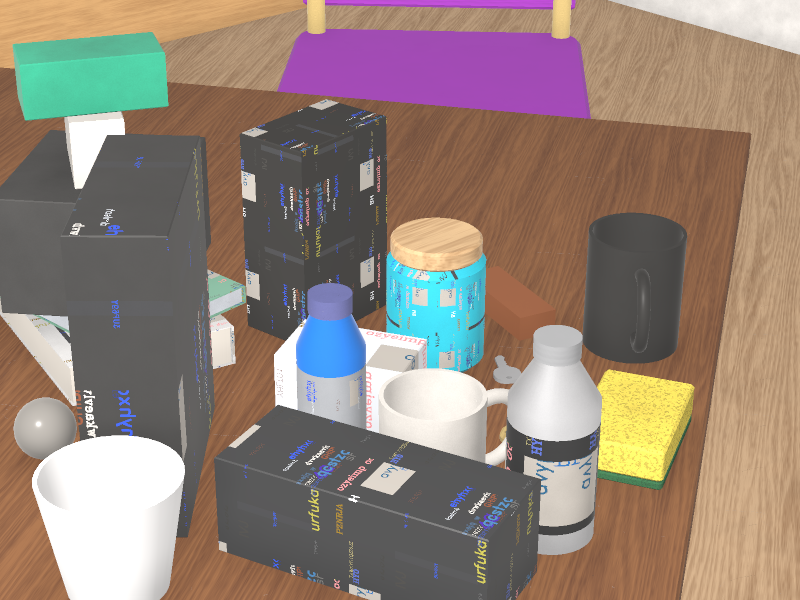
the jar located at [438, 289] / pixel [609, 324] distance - 5.7 in
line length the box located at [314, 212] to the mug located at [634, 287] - 9.8 in
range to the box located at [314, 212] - 48.8 in
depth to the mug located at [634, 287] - 48.6 in
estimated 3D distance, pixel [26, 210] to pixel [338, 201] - 9.3 in
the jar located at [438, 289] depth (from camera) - 47.3 in
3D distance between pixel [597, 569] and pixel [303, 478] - 7.7 in
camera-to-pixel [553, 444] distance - 39.4 in
